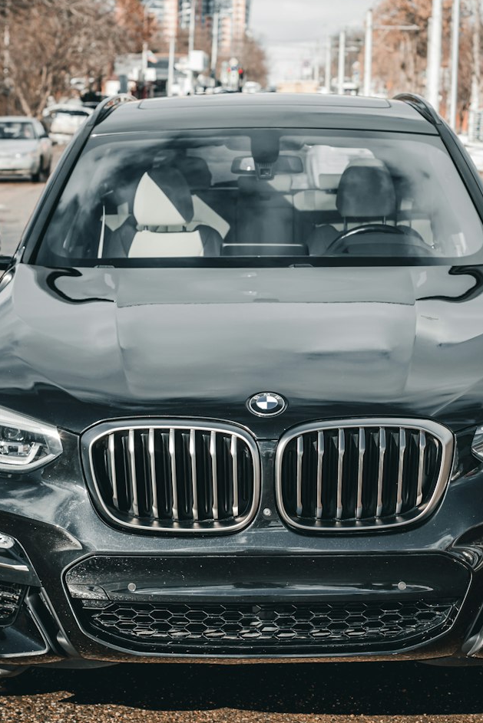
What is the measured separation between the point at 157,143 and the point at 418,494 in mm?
2184

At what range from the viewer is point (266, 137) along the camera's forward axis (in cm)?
499

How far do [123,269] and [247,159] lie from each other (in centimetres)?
91

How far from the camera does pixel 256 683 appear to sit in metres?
3.98

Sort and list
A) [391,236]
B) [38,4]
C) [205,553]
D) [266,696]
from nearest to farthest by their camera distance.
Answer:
[205,553], [266,696], [391,236], [38,4]

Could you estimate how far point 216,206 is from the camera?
4954 millimetres

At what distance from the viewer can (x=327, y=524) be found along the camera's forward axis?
3255mm

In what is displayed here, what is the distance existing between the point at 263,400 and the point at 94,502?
464mm

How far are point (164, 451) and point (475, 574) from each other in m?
0.79

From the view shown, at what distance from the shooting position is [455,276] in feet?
13.8

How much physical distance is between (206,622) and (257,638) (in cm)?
13

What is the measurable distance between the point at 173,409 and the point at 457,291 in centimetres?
113

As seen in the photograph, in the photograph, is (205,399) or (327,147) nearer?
(205,399)

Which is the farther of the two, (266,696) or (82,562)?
(266,696)

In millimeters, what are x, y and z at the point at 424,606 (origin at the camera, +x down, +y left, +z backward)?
(587, -438, -3323)

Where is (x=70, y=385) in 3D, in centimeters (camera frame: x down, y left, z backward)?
(6, 42, -341)

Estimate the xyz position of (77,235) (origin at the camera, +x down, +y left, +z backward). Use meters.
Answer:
(-0.42, 0.54, -4.63)

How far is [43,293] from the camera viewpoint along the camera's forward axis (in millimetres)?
4072

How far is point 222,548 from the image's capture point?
3.22 m

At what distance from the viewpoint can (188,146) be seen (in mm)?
5000

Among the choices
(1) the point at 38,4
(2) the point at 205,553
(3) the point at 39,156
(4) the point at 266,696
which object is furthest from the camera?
(1) the point at 38,4

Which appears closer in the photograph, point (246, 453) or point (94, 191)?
point (246, 453)

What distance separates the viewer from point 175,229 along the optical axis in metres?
4.79
